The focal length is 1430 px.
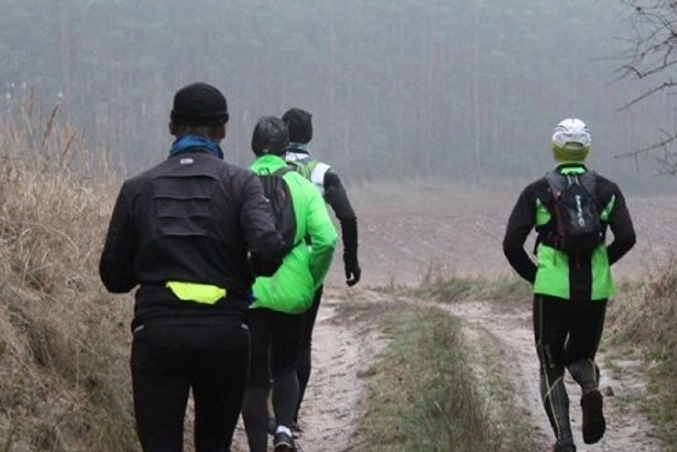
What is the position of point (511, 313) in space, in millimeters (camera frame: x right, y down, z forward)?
(2517, 1264, 20622)

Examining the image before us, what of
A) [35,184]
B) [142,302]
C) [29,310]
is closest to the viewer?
[142,302]

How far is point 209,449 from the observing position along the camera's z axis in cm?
584

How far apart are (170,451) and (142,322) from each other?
1.76ft

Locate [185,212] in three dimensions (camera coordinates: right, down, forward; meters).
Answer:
(-0.59, -0.05, 5.53)

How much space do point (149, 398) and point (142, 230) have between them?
0.65m

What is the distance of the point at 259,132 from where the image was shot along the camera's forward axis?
27.8 feet

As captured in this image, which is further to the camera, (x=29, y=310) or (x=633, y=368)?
(x=633, y=368)

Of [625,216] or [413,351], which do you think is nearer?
[625,216]

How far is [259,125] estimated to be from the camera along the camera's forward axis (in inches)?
331

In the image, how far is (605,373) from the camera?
13.5 metres

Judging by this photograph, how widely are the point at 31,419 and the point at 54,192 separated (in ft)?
12.7

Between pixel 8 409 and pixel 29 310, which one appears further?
pixel 29 310

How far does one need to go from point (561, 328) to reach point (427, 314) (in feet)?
27.9

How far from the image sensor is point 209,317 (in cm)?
548

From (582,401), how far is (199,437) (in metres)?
3.83

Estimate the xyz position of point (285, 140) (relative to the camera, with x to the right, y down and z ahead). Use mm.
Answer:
(-318, -513, 8589)

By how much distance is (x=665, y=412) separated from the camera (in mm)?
11197

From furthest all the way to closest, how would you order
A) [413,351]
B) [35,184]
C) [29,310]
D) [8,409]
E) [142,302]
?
1. [413,351]
2. [35,184]
3. [29,310]
4. [8,409]
5. [142,302]

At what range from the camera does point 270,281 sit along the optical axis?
8264mm

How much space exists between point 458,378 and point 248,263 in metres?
5.60

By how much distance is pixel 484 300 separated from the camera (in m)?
23.1

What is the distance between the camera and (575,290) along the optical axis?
351 inches
